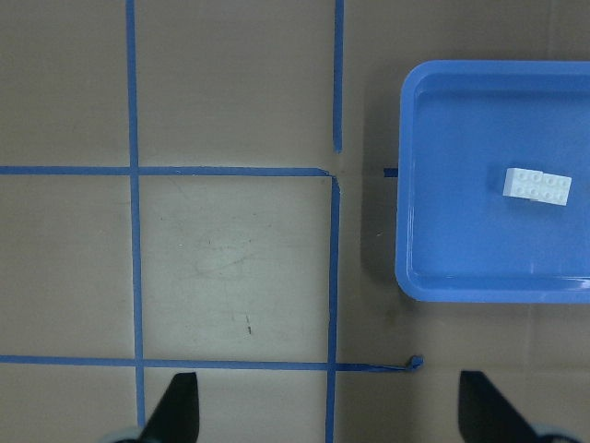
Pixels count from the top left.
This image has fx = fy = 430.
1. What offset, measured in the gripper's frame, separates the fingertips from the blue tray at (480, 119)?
The blue tray at (480, 119) is 19.7 centimetres to the right, 13.9 centimetres up and 35.3 centimetres forward.
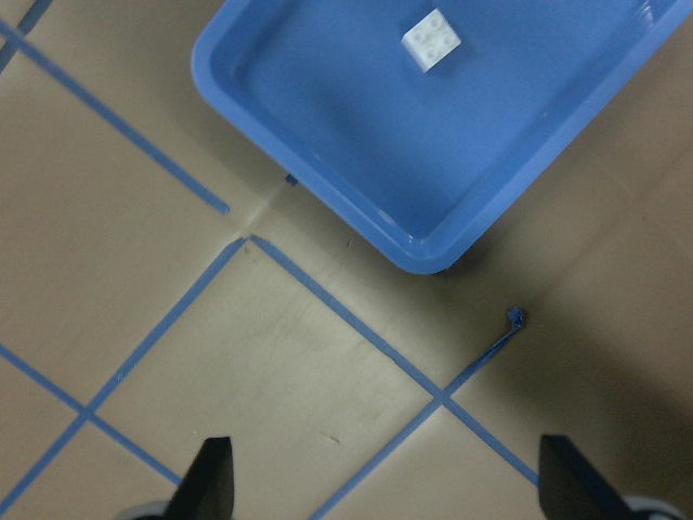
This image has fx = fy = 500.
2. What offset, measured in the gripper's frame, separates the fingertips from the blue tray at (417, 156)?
The blue tray at (417, 156) is 4.5 centimetres to the right, 11.7 centimetres up and 29.4 centimetres forward.
